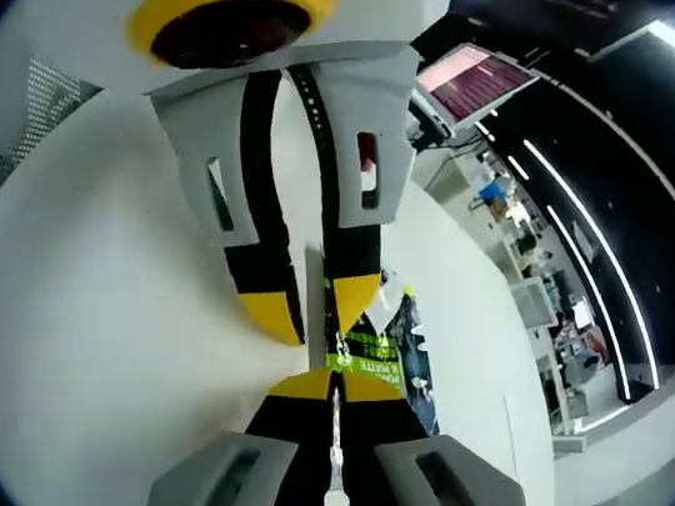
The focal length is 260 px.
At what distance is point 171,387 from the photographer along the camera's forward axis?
8.2cm

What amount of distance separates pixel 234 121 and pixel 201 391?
10.5 centimetres

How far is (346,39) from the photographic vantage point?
0.05 metres

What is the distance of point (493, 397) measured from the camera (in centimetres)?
28.6

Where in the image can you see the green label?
(370, 370)

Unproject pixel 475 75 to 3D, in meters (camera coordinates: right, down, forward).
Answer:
(0.329, -0.419, 0.458)

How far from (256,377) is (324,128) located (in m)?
0.11

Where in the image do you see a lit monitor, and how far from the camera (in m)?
(470, 74), 0.471 m

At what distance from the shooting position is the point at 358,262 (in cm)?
10.2

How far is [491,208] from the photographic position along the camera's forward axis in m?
2.45

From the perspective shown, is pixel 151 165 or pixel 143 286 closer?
pixel 143 286

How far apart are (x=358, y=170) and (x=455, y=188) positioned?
3.48m

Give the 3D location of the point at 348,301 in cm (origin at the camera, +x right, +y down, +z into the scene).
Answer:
(0.5, 2.1, 11.4)

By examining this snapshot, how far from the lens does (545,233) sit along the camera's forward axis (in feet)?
13.34

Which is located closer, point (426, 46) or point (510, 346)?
point (510, 346)

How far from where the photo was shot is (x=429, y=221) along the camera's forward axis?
0.45 meters

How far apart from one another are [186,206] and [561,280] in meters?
5.62

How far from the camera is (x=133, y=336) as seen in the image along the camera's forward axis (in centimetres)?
8.1

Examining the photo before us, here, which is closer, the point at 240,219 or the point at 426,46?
the point at 240,219
